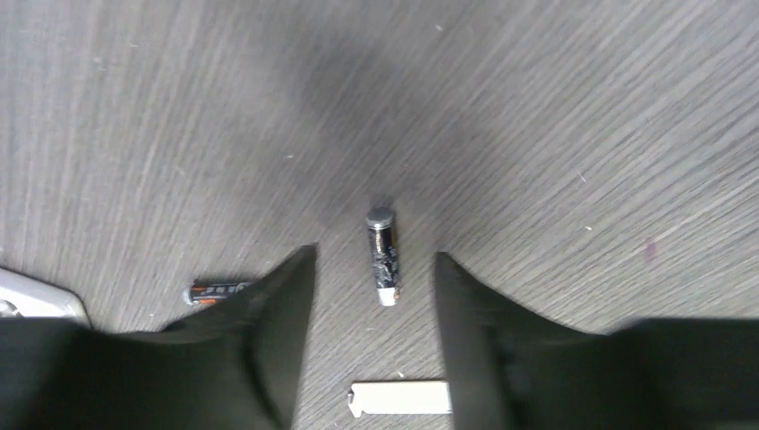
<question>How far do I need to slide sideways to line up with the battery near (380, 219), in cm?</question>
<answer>right: 0.3 centimeters</answer>
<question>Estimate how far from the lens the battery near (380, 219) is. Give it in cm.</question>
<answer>about 14.8 centimeters</answer>
